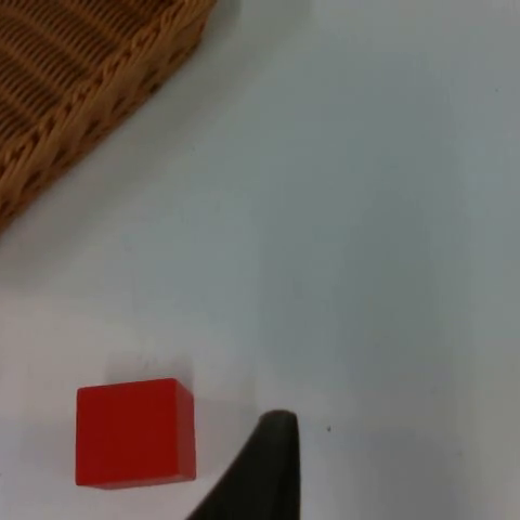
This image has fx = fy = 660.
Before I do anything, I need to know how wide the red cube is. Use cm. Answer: About 6.1 cm
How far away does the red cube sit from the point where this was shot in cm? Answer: About 32.4 cm
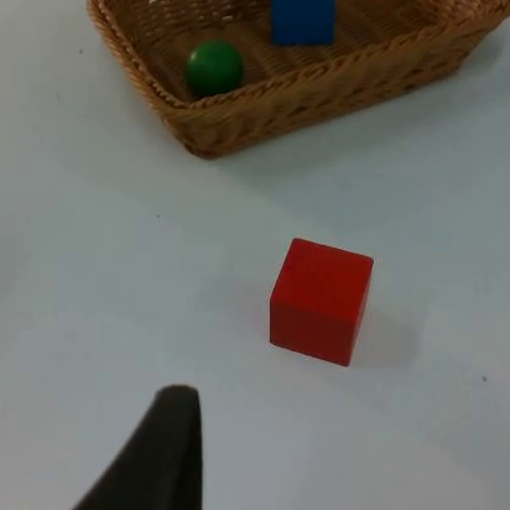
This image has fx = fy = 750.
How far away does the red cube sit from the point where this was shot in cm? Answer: About 41.3 cm
